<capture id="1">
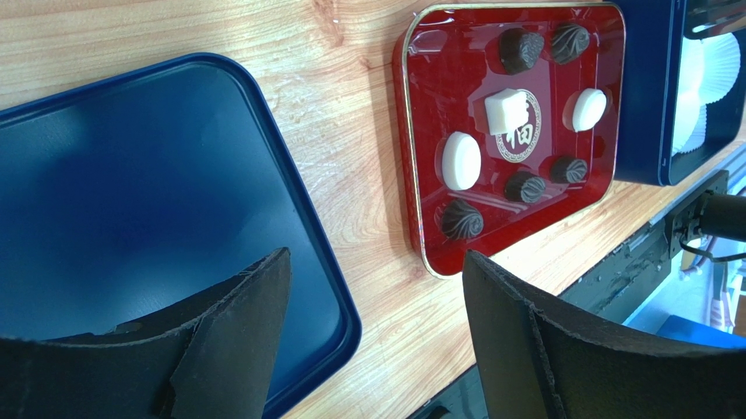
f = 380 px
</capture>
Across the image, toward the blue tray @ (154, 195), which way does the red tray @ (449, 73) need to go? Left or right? left
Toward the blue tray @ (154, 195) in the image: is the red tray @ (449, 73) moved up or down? down
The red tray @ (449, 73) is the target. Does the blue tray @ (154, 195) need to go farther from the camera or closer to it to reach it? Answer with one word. farther
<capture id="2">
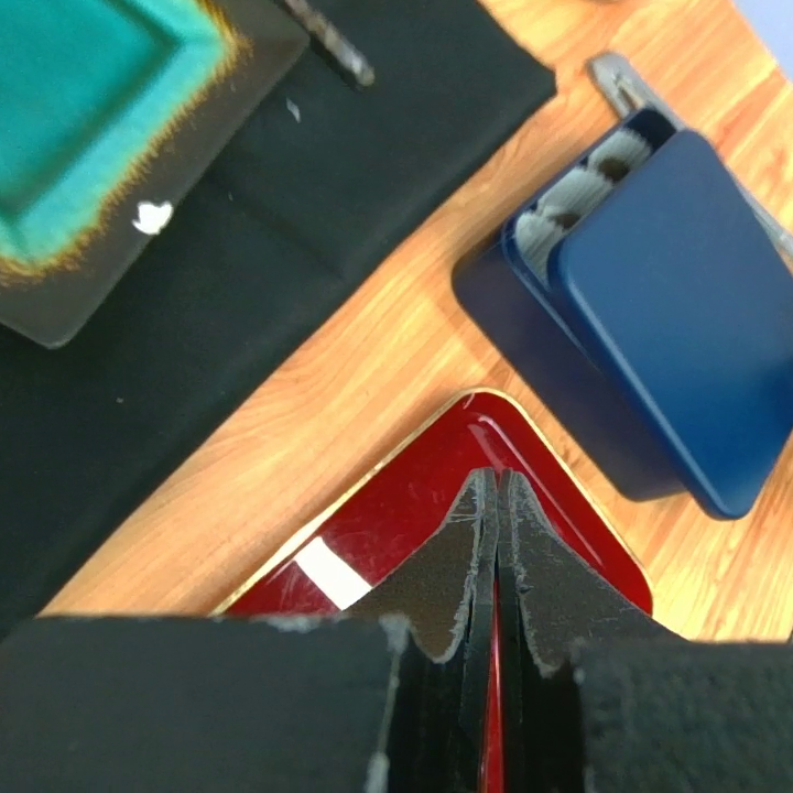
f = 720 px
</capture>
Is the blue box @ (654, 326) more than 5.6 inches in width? yep
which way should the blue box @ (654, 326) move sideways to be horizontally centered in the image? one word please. left
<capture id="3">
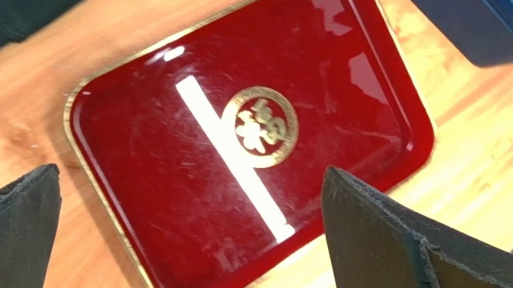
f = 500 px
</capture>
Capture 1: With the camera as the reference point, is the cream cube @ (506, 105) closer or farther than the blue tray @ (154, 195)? farther
